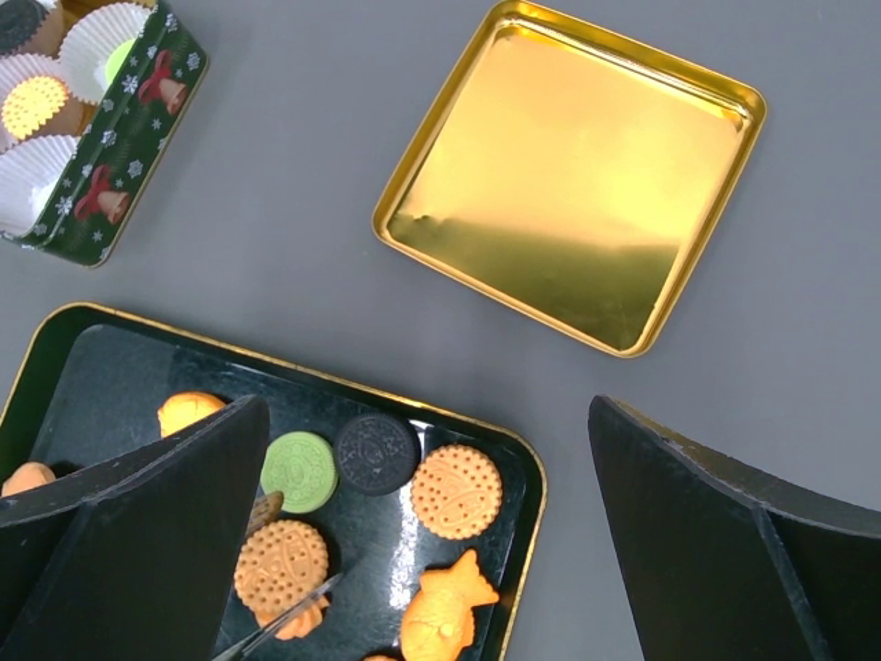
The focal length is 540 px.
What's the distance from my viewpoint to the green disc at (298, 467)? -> 30 centimeters from the camera.
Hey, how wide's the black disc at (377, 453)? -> The black disc at (377, 453): about 5 centimeters.
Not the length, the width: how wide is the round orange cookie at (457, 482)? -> About 5 centimeters, judging by the image.
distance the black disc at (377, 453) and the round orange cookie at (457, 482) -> My estimate is 5 centimeters.
